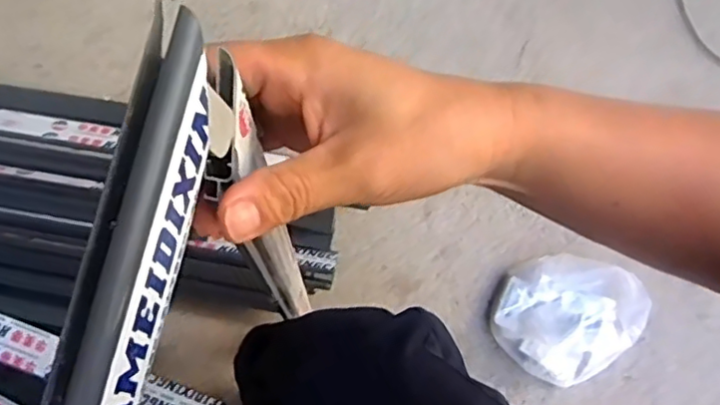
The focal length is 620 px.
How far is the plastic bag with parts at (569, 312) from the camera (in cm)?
88.6
